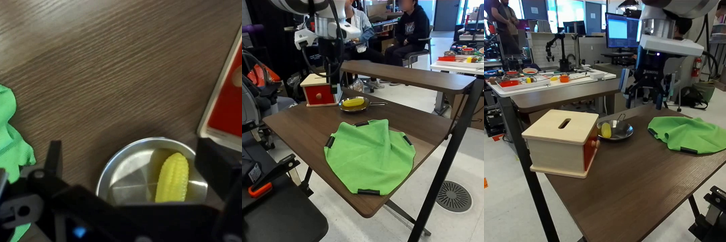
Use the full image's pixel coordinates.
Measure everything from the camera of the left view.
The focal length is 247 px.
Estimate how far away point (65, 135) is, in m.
0.304
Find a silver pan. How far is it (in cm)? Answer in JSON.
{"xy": [130, 185], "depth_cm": 32.4}
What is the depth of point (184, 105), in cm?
31.2
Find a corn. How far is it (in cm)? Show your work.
Position in the image: (173, 176)
Endpoints: (158, 176), (188, 179)
Span in pixels = sqrt((188 - 158)**2 + (179 - 176)**2) = 30 px
Real span ~ 3.6 cm
Distance from the camera = focal length * real span / span in pixels = 247 * 3.6 / 30 = 29.6 cm
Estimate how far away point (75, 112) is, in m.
0.300
